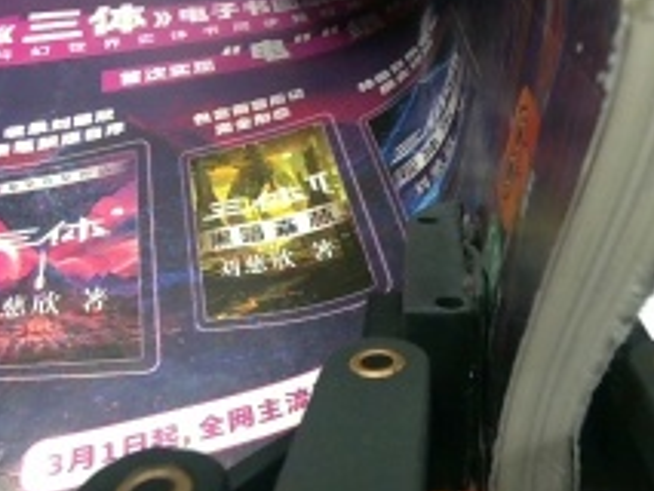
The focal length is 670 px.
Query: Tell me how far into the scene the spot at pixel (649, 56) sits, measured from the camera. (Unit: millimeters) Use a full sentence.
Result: Looking through the camera, the spot at pixel (649, 56) is about 46mm away.
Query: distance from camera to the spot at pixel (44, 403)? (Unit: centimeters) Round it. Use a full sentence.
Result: Measured from the camera, the spot at pixel (44, 403) is 13cm away.
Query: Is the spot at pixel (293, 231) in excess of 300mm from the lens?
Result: no
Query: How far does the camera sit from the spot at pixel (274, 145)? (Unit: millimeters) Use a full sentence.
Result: The depth of the spot at pixel (274, 145) is 178mm.
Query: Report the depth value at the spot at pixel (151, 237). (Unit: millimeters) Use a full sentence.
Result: The spot at pixel (151, 237) lies at roughly 159mm from the camera.
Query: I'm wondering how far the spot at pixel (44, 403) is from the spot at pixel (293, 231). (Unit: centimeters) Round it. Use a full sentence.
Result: The spot at pixel (293, 231) and the spot at pixel (44, 403) are 6cm apart.
